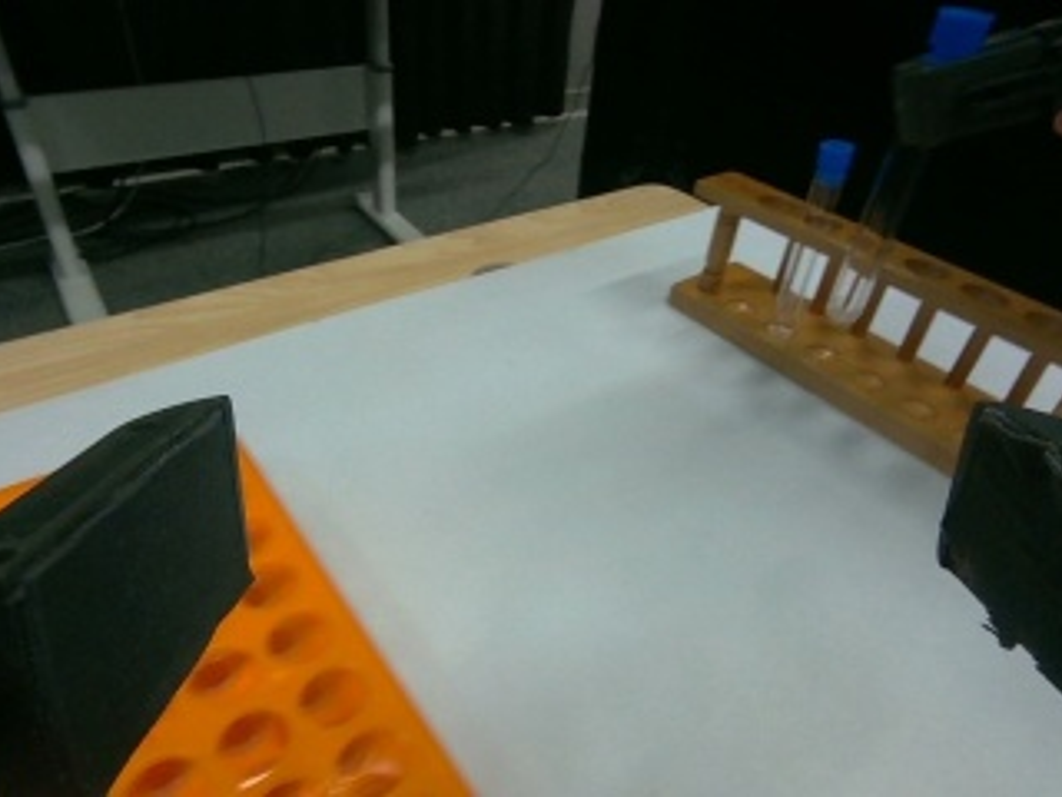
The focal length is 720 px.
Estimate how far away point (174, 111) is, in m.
1.523
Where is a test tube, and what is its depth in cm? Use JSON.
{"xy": [794, 280], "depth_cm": 43.0}
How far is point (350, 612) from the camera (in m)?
0.220
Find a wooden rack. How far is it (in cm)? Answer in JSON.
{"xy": [914, 400], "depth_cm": 38.9}
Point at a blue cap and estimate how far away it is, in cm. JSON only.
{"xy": [967, 38], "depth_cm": 23.3}
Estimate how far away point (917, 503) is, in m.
0.347
